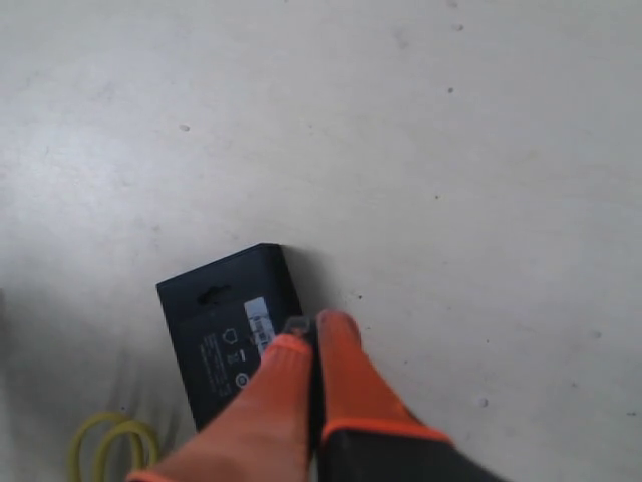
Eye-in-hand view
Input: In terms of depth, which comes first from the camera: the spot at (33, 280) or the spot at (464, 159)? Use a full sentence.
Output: Of the spot at (33, 280) and the spot at (464, 159), nearest the camera position is the spot at (464, 159).
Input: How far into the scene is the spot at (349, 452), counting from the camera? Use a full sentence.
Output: The distance from the camera to the spot at (349, 452) is 6.5cm.
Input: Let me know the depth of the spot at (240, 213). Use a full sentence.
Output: Measured from the camera, the spot at (240, 213) is 23.2cm away.
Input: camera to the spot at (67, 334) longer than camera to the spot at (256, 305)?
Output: yes
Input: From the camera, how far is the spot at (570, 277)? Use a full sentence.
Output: The spot at (570, 277) sits 19.2cm from the camera.
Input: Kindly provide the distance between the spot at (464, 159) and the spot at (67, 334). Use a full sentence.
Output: The estimated distance from the spot at (67, 334) to the spot at (464, 159) is 21.1cm.
